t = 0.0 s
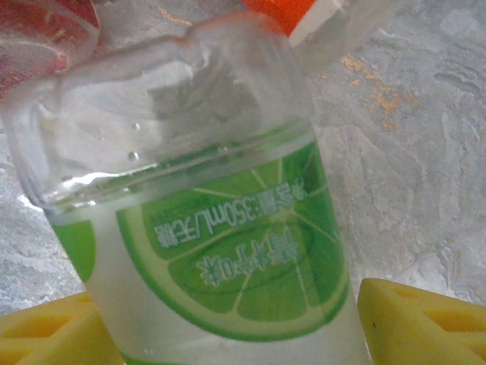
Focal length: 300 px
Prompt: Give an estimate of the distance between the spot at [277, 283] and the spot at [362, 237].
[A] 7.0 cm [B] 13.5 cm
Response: [A]

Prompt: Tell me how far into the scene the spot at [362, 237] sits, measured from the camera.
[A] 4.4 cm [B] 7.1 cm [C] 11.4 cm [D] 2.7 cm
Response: [C]

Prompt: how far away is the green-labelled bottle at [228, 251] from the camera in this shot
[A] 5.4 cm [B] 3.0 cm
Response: [A]

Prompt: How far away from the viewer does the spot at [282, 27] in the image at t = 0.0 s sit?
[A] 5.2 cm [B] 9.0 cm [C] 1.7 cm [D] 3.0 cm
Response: [B]

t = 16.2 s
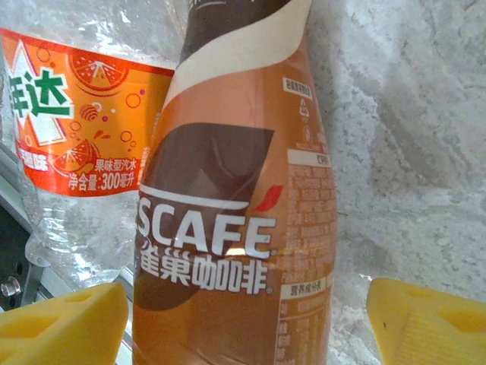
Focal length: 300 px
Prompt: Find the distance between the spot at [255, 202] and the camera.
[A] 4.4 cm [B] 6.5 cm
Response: [B]

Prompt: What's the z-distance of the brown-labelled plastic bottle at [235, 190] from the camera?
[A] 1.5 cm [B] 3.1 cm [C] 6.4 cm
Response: [C]

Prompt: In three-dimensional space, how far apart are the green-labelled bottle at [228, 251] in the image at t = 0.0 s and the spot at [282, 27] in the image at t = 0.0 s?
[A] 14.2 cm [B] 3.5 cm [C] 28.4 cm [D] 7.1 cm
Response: [D]

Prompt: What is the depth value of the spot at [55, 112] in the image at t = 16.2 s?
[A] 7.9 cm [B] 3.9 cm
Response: [A]

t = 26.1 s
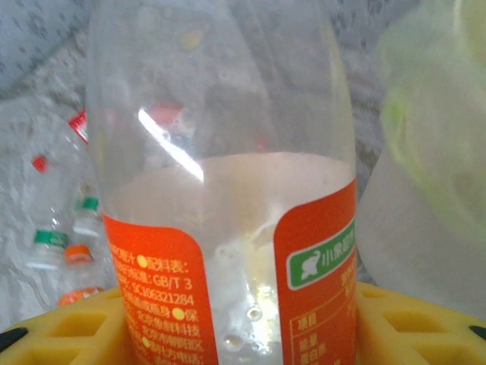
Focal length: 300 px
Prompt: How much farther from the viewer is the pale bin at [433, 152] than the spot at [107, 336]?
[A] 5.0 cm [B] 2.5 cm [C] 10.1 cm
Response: [C]

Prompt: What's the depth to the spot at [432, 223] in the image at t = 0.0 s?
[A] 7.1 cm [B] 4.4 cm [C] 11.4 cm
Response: [C]

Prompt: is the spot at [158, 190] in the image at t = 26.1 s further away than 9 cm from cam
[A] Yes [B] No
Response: [B]

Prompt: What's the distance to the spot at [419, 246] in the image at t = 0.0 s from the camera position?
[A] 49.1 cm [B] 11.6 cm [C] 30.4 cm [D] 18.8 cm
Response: [B]

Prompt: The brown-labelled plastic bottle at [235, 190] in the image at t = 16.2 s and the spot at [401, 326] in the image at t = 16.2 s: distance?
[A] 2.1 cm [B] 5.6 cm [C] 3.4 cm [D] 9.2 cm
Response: [B]

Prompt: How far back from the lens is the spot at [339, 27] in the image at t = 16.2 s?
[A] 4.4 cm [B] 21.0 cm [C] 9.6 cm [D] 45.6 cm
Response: [C]

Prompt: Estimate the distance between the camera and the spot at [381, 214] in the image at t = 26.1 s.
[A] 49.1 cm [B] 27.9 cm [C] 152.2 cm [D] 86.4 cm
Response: [B]

